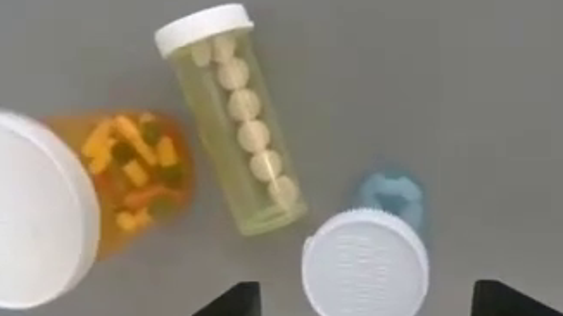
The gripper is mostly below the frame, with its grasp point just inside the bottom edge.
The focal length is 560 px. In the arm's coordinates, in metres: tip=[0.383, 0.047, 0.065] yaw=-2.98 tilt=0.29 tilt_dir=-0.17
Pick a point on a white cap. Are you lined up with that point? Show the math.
White cap: pixel (365, 268)
Going straight down, the gripper lands at: (385, 302)
Offset right in the image ≈ -0.004 m
Offset up in the image ≈ 0.007 m
Image right, in the arm's axes = (cos(yaw), sin(yaw)) = (cos(-2.98), sin(-2.98)) = (-0.987, -0.161)
Image up, in the arm's axes = (-sin(yaw), cos(yaw)) = (0.161, -0.987)
Move = offset right * image right + offset up * image up = -0.004 * (-0.987, -0.161) + 0.007 * (0.161, -0.987) = (0.005, -0.006) m
Goal = tip + move = (0.383, 0.047) + (0.005, -0.006) = (0.388, 0.041) m
Length of the move = sqrt(0.005^2 + (-0.006)^2) = 0.008 m
Lined up (within 0.02 m)? 0.008 < 0.02, so yes
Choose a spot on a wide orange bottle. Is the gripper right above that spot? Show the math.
Wide orange bottle: pixel (19, 206)
Going straight down, the gripper lands at: (385, 302)
Offset right in the image ≈ -0.077 m
Offset up in the image ≈ 0.018 m
Image right, in the arm's axes = (cos(yaw), sin(yaw)) = (cos(-2.98), sin(-2.98)) = (-0.987, -0.161)
Image up, in the arm's axes = (-sin(yaw), cos(yaw)) = (0.161, -0.987)
Move = offset right * image right + offset up * image up = -0.077 * (-0.987, -0.161) + 0.018 * (0.161, -0.987) = (0.079, -0.005) m
Goal = tip + move = (0.383, 0.047) + (0.079, -0.005) = (0.462, 0.042) m
Length of the move = sqrt(0.079^2 + (-0.005)^2) = 0.079 m
Lined up (within 0.02 m)? 0.079 >= 0.02, so no
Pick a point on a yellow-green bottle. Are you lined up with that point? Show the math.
Yellow-green bottle: pixel (230, 120)
Going straight down, the gripper lands at: (385, 302)
Offset right in the image ≈ -0.054 m
Offset up in the image ≈ 0.031 m
Image right, in the arm's axes = (cos(yaw), sin(yaw)) = (cos(-2.98), sin(-2.98)) = (-0.987, -0.161)
Image up, in the arm's axes = (-sin(yaw), cos(yaw)) = (0.161, -0.987)
Move = offset right * image right + offset up * image up = -0.054 * (-0.987, -0.161) + 0.031 * (0.161, -0.987) = (0.058, -0.022) m
Goal = tip + move = (0.383, 0.047) + (0.058, -0.022) = (0.441, 0.025) m
Length of the move = sqrt(0.058^2 + (-0.022)^2) = 0.062 m
Lined up (within 0.02 m)? 0.062 >= 0.02, so no
